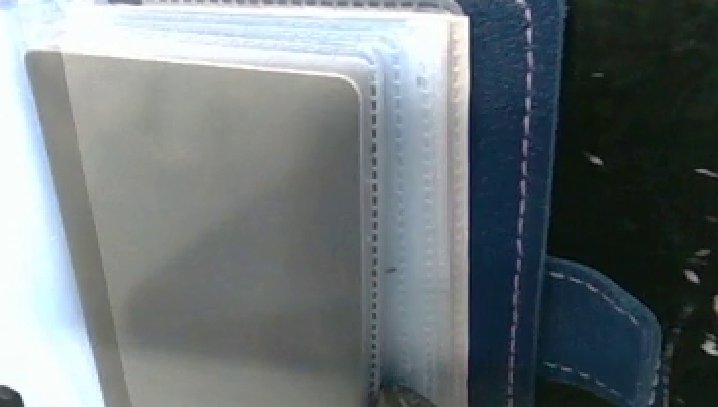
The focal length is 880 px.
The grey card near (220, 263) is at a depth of 139 mm.
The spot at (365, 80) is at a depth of 119 mm.
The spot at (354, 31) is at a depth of 118 mm.
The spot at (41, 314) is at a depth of 159 mm.
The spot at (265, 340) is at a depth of 145 mm.
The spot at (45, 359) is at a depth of 166 mm.
